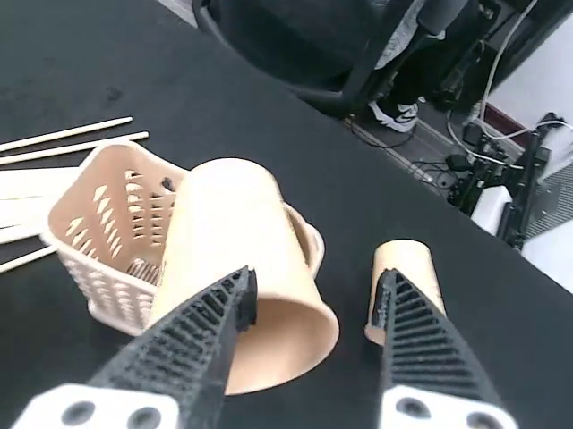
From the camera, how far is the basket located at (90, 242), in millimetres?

288 millimetres.

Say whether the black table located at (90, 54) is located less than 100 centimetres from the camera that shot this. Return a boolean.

true

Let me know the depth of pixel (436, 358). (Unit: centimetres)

I'd say 9.2 centimetres.

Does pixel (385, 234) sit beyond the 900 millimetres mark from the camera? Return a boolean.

false

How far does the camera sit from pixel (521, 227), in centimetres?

109.8 centimetres.

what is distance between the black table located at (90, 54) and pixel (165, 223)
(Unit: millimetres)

Around 276 millimetres, point to point.

